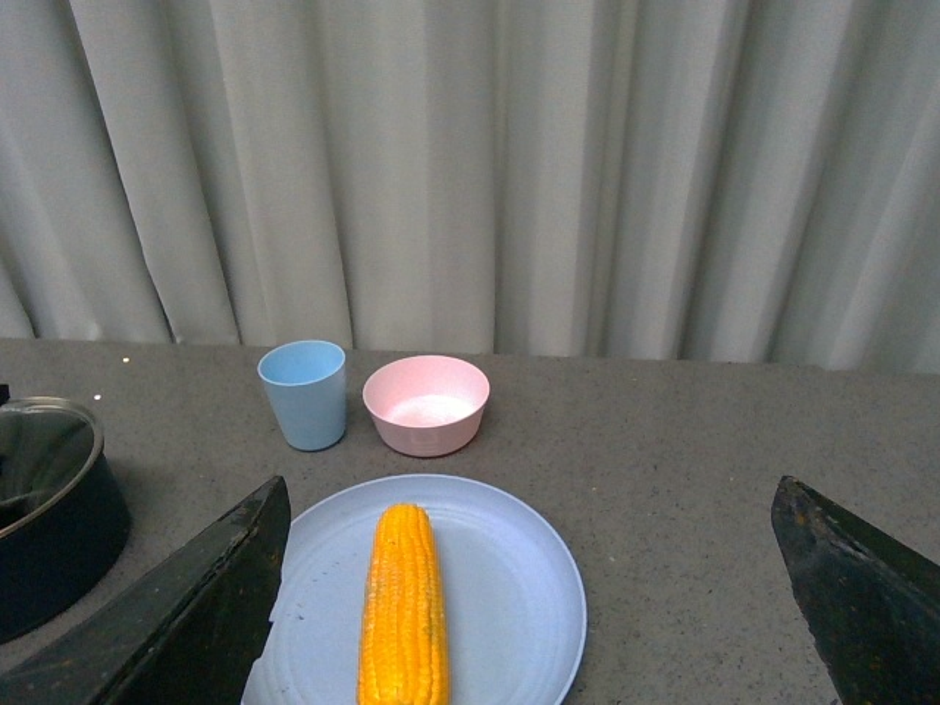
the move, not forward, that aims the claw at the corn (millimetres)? left by 46, down by 229
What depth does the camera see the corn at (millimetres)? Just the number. 322
